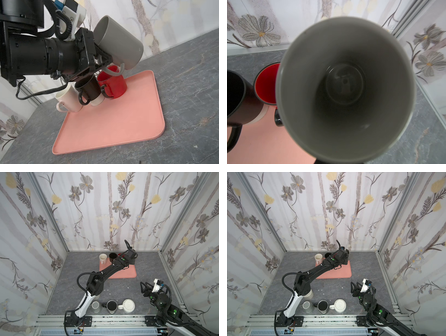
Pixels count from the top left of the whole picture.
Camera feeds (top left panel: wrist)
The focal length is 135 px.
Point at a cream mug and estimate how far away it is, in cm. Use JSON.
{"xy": [67, 100], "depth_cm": 53.1}
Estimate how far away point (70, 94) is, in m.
0.532
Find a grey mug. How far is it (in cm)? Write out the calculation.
Location: (119, 42)
Edge pixels: (108, 54), (127, 31)
Span in pixels = √((127 − 108)² + (54 − 31)²) = 30 px
True span ≈ 6.4 cm
Depth = focal length × true span / span in pixels = 135 × 6.4 / 30 = 28.8 cm
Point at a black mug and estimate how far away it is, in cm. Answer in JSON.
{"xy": [88, 88], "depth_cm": 48.3}
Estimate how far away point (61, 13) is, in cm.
23.0
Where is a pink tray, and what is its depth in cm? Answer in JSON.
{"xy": [107, 127], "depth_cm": 41.9}
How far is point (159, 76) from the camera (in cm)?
45.5
